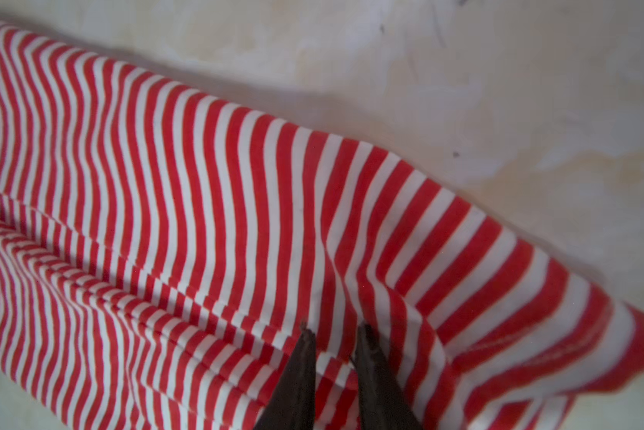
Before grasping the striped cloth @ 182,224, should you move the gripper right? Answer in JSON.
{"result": false}
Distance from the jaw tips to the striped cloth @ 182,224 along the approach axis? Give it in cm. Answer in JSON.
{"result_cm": 2.9}
